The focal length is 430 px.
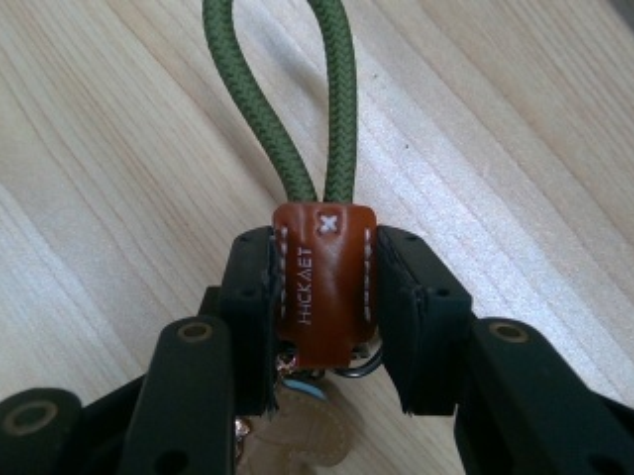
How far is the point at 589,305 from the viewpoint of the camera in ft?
0.435

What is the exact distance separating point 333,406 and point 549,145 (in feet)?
0.336

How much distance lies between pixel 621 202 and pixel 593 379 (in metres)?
0.053

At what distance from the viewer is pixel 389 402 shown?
0.132m

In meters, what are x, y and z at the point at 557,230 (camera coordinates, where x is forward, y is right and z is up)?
(0.133, 0.072, 0.002)

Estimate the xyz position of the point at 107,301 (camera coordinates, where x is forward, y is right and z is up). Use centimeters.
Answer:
(13.4, -6.7, -2.1)

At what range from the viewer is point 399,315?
7.8 centimetres

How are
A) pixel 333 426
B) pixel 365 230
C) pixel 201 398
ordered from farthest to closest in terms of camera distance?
pixel 333 426, pixel 365 230, pixel 201 398

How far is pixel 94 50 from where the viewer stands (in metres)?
0.136

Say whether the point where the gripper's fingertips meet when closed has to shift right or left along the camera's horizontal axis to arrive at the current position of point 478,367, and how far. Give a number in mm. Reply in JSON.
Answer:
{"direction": "right", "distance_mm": 23}

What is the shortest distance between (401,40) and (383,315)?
0.301 feet

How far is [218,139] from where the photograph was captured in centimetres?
13.5

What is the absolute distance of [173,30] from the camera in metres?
0.136

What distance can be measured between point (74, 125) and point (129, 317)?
6.5cm

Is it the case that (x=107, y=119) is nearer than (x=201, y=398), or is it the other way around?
(x=201, y=398)

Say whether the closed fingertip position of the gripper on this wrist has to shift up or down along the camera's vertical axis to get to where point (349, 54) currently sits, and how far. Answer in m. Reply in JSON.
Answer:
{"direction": "up", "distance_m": 0.044}

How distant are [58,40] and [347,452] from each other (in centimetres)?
16.1

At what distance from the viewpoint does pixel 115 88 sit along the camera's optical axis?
0.445 feet

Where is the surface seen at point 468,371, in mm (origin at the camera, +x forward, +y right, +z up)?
(70, 24, -21)

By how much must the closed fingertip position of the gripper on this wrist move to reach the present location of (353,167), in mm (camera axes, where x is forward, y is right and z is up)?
(-24, 6, 21)

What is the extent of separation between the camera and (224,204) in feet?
0.441

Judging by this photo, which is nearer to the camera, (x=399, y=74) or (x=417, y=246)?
(x=417, y=246)

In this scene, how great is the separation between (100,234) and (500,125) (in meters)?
0.130

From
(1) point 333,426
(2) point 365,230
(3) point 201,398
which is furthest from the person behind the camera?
(1) point 333,426

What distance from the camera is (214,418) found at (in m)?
0.050

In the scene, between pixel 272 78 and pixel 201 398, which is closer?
pixel 201 398

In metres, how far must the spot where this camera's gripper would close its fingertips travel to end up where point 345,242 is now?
0.030
